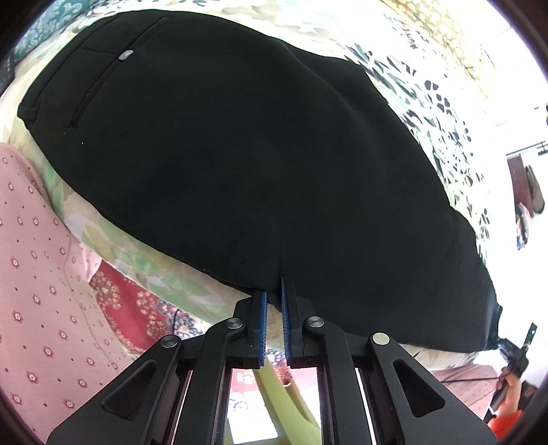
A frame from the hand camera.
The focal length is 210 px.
Give me the range from the camera to the floral bed sheet @ x=427, y=102. Roughly is fine.
29cm

How far away does the red rug @ x=136, y=308 sit from the point where this was shot? Roughly is fine.
47cm

How far is the point at x=278, y=214 from where the picture was taken? Roughly is fine.
14cm

Based on this photo, what's the distance between the floral bed sheet @ x=427, y=102 and the red rug @ x=136, y=308? Roughly is fine.
87cm

Now determine: the point at x=273, y=333 or the point at x=149, y=196, which is farther from the camera?
the point at x=273, y=333

Report the point-to-point distance between the point at x=215, y=275 and the point at x=273, y=333. Roughly is fine.
7cm

